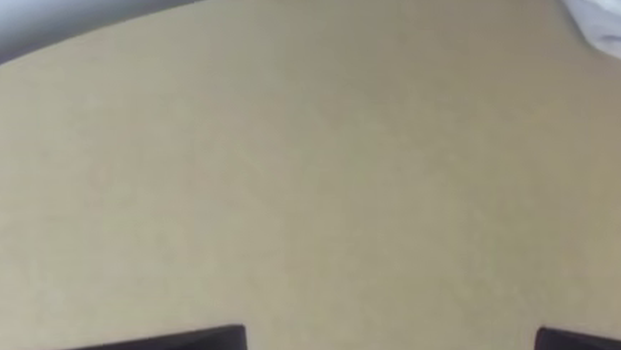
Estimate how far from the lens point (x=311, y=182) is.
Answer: 12.4in or so.
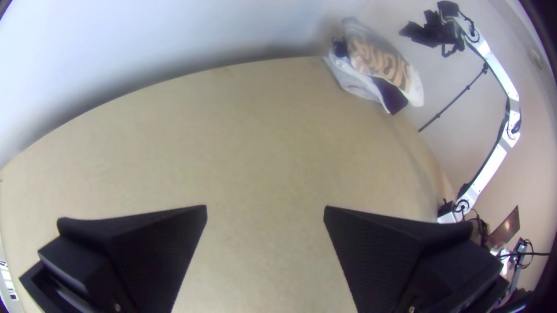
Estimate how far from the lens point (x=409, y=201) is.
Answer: 15.8in or so.
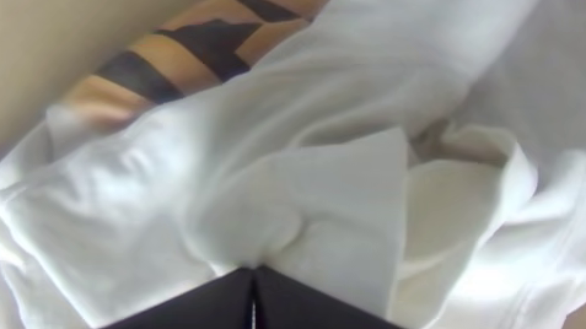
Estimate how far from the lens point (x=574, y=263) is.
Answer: 6.4in or so.
